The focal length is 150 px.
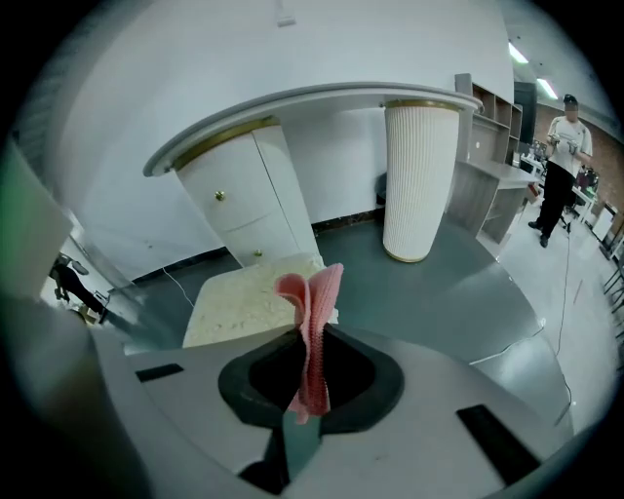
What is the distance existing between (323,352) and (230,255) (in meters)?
1.283

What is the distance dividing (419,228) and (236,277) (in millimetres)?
748

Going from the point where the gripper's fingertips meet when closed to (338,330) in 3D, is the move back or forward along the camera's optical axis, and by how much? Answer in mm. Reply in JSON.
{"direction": "back", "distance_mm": 23}

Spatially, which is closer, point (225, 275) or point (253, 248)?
point (225, 275)

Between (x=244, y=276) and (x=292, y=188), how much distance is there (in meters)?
0.327

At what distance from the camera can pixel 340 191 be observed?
889 millimetres

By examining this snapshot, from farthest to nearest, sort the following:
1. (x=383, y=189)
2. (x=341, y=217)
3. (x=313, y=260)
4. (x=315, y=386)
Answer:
(x=341, y=217)
(x=383, y=189)
(x=313, y=260)
(x=315, y=386)

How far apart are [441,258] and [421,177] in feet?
1.667

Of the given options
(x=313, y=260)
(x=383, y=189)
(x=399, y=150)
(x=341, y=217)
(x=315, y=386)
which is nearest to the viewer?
(x=315, y=386)

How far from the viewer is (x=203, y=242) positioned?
1067 millimetres

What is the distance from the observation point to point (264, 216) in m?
0.422

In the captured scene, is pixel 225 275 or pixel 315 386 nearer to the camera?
pixel 315 386

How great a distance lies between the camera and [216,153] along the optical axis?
10.56 inches

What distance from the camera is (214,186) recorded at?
31.2cm

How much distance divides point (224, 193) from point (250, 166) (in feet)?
0.310

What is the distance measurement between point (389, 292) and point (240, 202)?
2.368 ft

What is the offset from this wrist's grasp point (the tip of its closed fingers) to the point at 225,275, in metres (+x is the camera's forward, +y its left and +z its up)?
(0.243, 0.222, -0.013)

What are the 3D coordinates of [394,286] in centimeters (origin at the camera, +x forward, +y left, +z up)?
(66.9, -40.5, -18.0)

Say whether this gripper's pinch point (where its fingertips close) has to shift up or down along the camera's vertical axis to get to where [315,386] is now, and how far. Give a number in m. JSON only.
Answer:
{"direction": "down", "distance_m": 0.044}

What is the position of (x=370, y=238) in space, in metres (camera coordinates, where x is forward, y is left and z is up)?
(0.925, -0.372, 0.077)

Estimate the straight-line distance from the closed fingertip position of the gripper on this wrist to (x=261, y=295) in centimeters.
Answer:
19.8

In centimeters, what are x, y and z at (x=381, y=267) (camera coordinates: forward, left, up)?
(75.9, -37.5, -9.6)

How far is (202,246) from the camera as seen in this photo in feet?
3.575

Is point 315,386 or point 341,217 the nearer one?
point 315,386

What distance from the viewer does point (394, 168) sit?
1.684ft

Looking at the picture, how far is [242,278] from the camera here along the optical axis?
324mm

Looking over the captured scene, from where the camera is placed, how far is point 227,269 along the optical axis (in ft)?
3.466
